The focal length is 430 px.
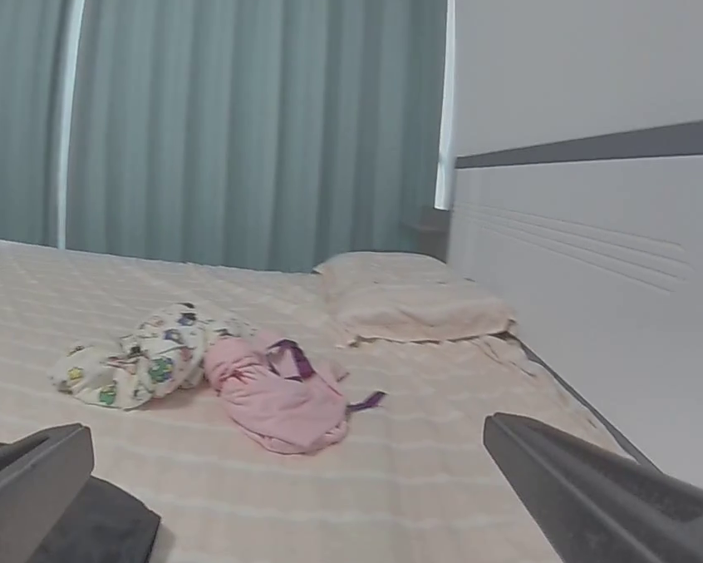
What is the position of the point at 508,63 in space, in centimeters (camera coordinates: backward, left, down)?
(-112.0, -46.8, -60.1)

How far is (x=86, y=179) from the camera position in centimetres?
177.0

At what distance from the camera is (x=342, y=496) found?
0.485 m

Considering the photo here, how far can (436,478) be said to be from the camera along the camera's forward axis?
1.757ft

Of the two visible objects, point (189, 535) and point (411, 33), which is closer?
point (189, 535)

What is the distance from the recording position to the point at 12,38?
5.113ft

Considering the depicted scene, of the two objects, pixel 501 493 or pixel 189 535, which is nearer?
pixel 189 535

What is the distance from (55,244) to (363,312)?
1.723 meters

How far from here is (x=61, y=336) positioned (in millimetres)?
762

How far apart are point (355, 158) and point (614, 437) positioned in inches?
59.26

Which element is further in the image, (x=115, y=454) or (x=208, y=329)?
(x=208, y=329)

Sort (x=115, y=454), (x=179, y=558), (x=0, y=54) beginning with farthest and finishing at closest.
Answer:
(x=0, y=54) > (x=115, y=454) > (x=179, y=558)

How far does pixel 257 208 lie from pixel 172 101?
2.077ft

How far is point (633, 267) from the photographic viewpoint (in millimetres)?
593

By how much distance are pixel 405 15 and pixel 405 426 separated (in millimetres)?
1727

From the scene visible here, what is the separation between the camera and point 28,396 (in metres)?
0.539

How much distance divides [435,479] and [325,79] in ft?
5.430

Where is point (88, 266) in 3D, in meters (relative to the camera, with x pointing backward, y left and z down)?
(-1.312, 0.898, -0.030)

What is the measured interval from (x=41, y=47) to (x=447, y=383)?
90.54 inches

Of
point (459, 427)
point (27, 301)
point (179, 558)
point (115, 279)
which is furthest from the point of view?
point (115, 279)

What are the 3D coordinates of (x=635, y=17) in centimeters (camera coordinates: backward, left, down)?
(-56.3, -47.9, -39.8)

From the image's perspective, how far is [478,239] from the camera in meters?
1.269

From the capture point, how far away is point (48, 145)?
170.6 cm
